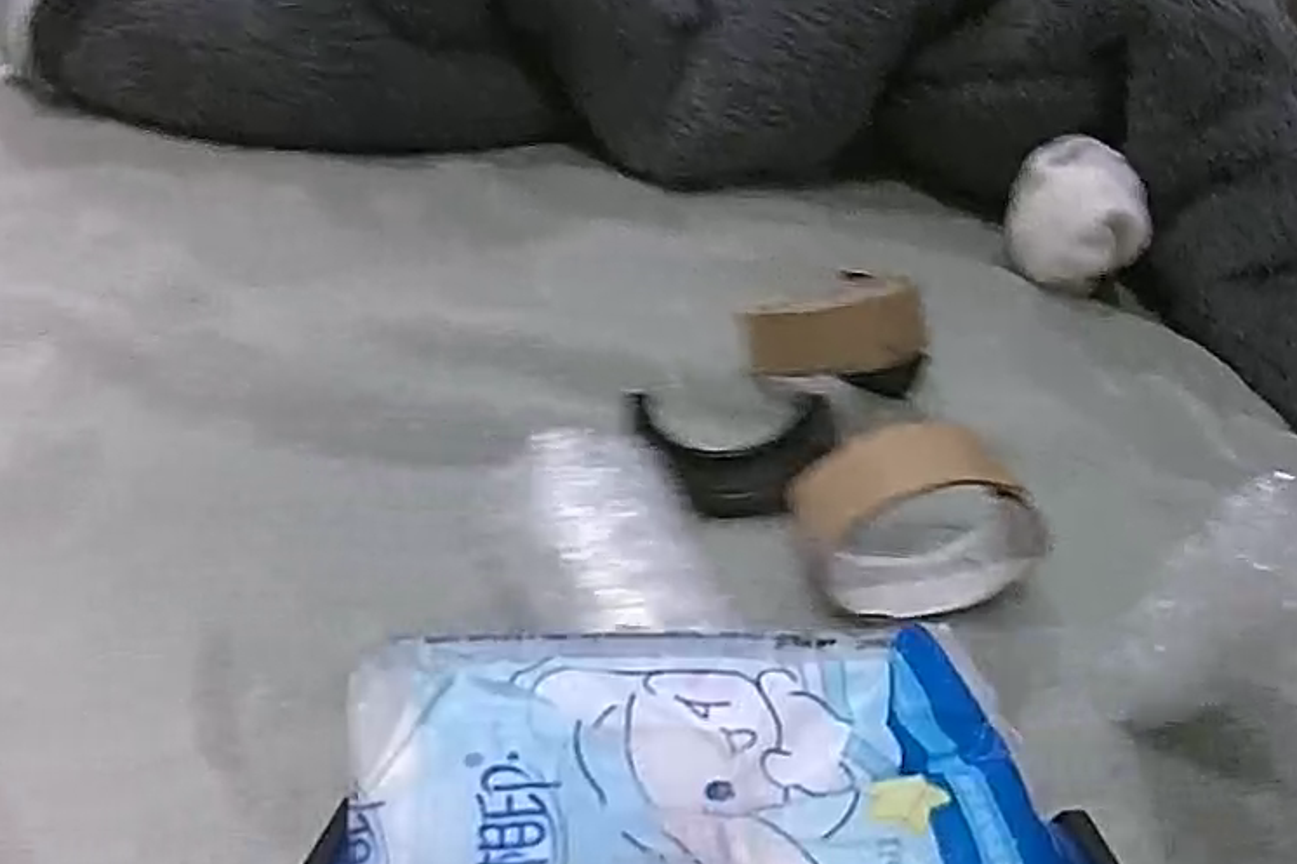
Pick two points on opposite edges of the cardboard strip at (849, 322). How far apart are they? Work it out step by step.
Physical size: about 5.0 cm
Endpoints: (743, 327), (925, 320)
Size in pixels = sqrt((925 - 743)^2 + (327 - 320)^2) = 182 px
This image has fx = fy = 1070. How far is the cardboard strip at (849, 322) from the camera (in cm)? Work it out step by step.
Distance = focal length * physical size / size in pixels = 1070 * 5.0 / 182 = 29.4 cm
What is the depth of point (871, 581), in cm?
24.8
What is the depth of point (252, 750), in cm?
18.9
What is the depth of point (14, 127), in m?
0.387
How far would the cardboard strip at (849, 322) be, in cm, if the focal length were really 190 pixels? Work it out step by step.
Distance = focal length * physical size / size in pixels = 190 * 5.0 / 182 = 5.2 cm
